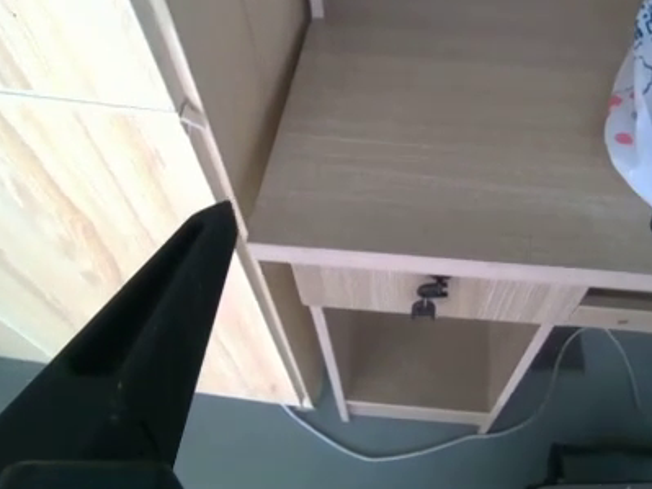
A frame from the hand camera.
lens-to-pixel (415, 287) distance (cm): 50.1
pixel (5, 273) z distance from camera (cm): 73.4
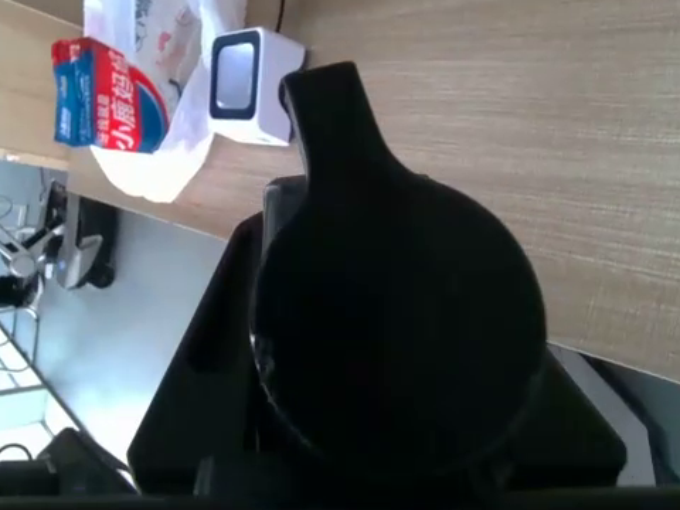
lens-to-pixel (574, 31) distance (cm): 34.6
pixel (454, 165) z distance from camera (cm): 39.5
